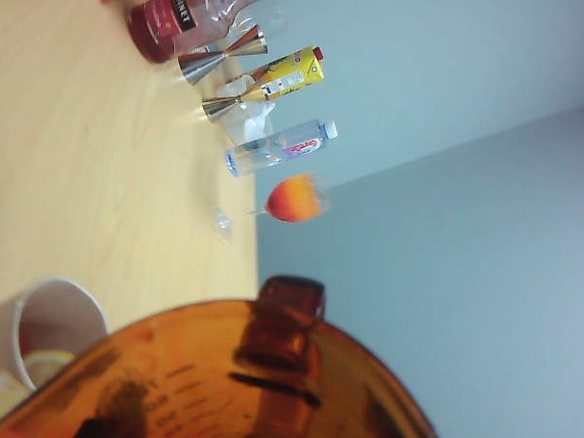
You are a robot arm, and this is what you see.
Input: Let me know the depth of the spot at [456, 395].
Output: About 1576 millimeters.
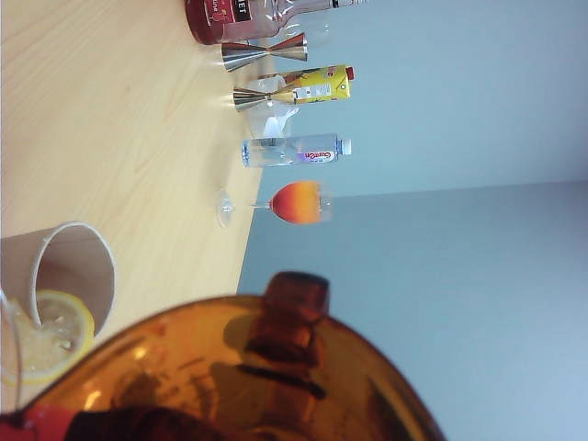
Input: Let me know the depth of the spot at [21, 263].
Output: About 225 millimeters.
